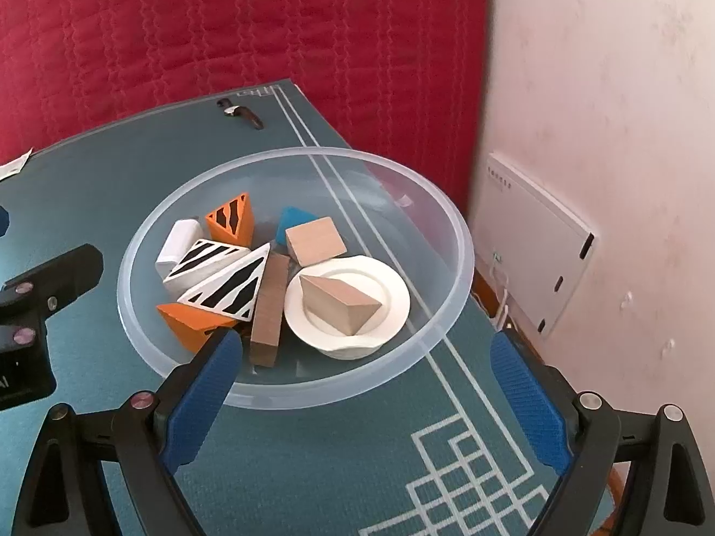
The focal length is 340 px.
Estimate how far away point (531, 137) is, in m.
0.711
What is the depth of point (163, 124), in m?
0.476
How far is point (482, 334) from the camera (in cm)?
18.4
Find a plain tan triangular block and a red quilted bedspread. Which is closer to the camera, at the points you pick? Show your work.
Plain tan triangular block: pixel (337, 303), depth ≈ 15.4 cm
Red quilted bedspread: pixel (141, 8), depth ≈ 44.2 cm
Depths: 15.4 < 44.2
Closer: plain tan triangular block
